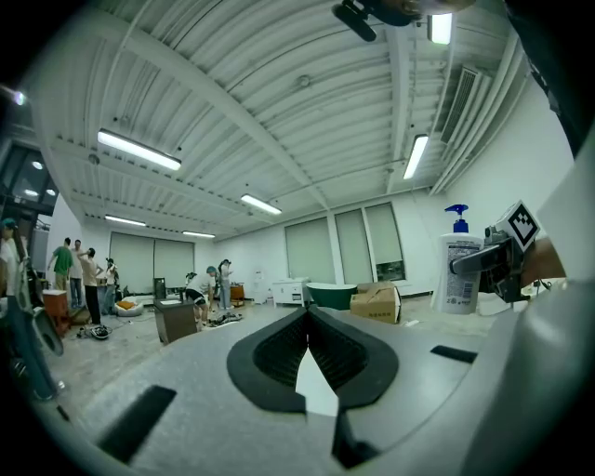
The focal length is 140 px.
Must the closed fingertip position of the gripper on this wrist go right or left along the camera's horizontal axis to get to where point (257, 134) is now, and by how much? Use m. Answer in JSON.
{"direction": "left", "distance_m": 0.520}

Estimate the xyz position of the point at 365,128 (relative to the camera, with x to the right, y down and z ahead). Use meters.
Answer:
(0.905, -1.519, 1.562)

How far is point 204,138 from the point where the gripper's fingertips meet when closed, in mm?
2268

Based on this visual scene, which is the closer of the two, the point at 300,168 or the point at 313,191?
the point at 300,168

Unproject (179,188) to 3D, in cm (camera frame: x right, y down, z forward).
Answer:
(-225.3, -92.3, 206.3)

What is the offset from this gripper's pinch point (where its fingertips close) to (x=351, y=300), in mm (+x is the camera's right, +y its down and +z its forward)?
(892, 1062, 2164)

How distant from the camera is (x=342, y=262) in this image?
3.835 meters

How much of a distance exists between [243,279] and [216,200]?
3.358 meters

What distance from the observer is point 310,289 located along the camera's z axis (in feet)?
10.699

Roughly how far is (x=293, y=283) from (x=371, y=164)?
131.66 inches

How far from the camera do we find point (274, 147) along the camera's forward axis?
1.701m

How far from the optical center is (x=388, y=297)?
1903mm

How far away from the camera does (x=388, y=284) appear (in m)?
2.159

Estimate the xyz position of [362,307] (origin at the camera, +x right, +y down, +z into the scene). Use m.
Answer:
(1.010, 1.151, 2.071)

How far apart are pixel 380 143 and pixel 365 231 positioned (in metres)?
2.297

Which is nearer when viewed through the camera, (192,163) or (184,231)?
(192,163)

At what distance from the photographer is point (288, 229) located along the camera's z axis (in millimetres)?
4623

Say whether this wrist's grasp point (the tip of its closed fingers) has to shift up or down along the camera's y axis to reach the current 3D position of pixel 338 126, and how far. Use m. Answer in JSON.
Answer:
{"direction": "up", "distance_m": 1.535}

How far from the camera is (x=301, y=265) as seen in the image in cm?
428.8

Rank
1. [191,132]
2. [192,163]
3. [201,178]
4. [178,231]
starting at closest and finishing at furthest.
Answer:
[191,132] → [192,163] → [201,178] → [178,231]

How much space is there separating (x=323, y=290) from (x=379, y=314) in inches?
55.45

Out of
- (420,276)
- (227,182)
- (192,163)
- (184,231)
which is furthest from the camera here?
(184,231)

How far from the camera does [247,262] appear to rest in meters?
5.066

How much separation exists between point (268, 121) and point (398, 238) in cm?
375.7

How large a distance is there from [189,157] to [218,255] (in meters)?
4.894

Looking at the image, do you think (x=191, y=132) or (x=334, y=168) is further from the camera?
(x=334, y=168)

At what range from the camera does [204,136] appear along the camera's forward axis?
1.366 m
